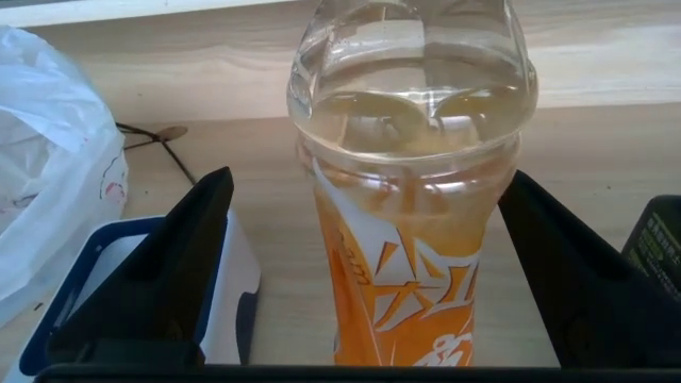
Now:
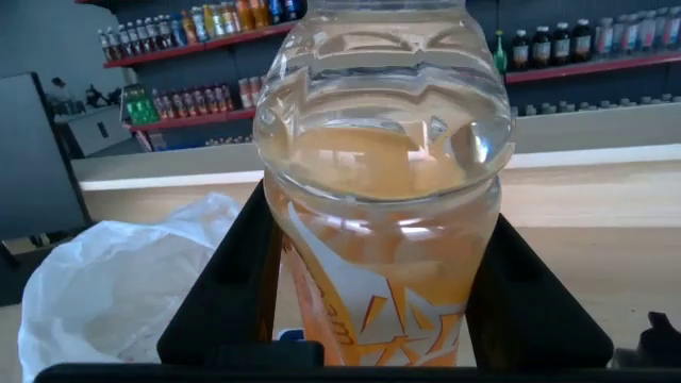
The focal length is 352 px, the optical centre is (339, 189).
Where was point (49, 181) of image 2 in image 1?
out of view
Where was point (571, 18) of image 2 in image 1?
out of view
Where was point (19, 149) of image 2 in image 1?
out of view
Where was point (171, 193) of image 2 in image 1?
out of view
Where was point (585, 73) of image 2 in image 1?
out of view
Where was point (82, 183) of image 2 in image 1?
out of view
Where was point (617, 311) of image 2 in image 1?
[588, 187]
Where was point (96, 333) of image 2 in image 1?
out of view
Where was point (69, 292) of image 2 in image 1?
out of view
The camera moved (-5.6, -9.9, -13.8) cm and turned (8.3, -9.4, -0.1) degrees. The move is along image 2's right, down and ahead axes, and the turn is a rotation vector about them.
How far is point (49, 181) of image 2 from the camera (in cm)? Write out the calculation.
Match in image 1: out of view, so can't triangulate
Depth by eye ≈ 64.5 cm
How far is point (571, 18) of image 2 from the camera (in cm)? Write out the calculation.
Match in image 1: out of view, so can't triangulate
Depth by eye ≈ 157.8 cm
